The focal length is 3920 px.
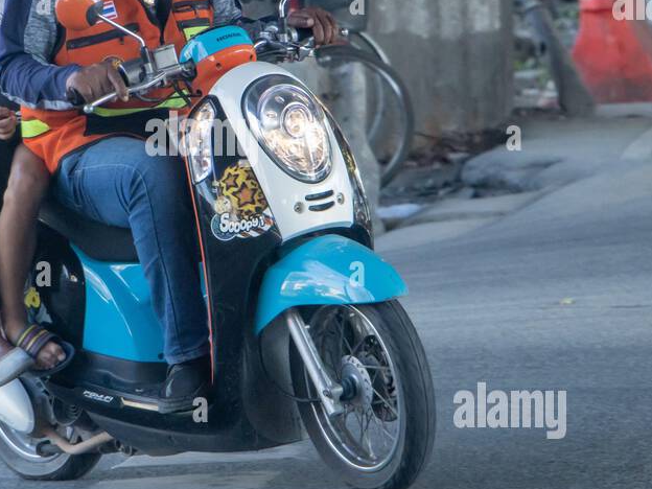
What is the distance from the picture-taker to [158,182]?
32.6ft

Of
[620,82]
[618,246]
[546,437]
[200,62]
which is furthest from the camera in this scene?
[620,82]

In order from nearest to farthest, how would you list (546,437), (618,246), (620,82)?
1. (546,437)
2. (618,246)
3. (620,82)

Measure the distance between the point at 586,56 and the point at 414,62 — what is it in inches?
94.4

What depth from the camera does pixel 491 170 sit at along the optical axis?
2346 cm

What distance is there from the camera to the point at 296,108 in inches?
391

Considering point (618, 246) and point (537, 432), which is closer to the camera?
point (537, 432)

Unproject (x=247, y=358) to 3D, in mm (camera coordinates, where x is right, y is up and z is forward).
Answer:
(-203, -294, 10074)

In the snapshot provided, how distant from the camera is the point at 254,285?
10.1 metres

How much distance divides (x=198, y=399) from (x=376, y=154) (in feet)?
44.3

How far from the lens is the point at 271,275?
9.99 metres

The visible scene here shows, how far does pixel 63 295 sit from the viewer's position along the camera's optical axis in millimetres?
10876

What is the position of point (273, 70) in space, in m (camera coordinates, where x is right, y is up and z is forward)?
(-0.13, 0.44, 9.95)

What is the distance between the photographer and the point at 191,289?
1010 cm

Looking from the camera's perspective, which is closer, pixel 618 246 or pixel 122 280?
pixel 122 280

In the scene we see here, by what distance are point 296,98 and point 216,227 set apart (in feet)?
1.26

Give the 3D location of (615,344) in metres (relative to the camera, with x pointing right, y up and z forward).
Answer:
(1.05, -0.36, 14.31)

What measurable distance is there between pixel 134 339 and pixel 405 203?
12.4 metres

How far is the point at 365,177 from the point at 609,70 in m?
7.59

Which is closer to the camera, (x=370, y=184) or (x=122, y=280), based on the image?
(x=122, y=280)

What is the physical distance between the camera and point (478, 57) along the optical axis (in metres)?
26.7

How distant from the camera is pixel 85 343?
10.8 meters

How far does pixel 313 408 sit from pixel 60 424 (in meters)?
1.14
